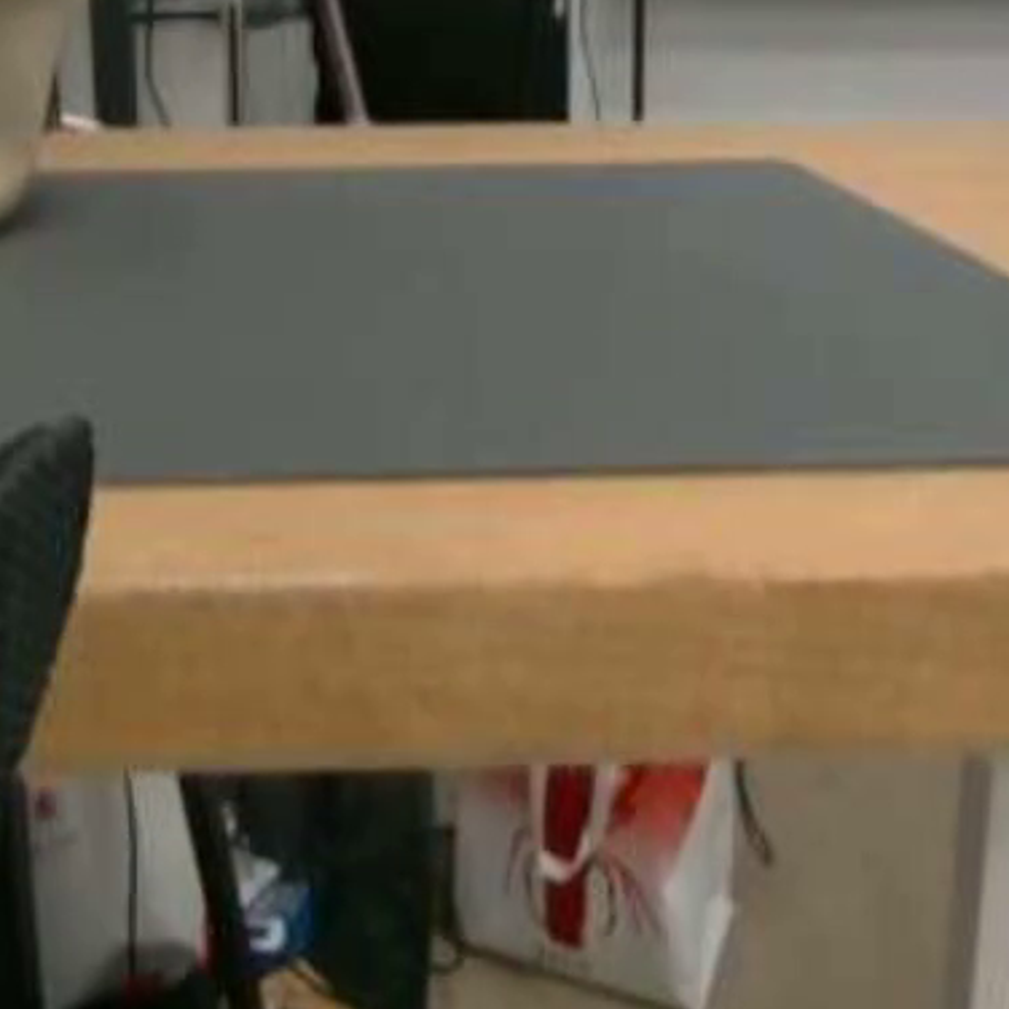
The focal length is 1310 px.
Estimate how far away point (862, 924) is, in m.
1.569
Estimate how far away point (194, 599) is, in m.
0.181
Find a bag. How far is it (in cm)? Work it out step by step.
Location: (591, 865)
Endpoints: (454, 888), (728, 888)
Span in pixels = 728 - 454 = 274 px
True span ≈ 30.8 cm
Depth = focal length · true span / span in pixels = 1310 · 30.8 / 274 = 147.3 cm
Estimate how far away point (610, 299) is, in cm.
34.1
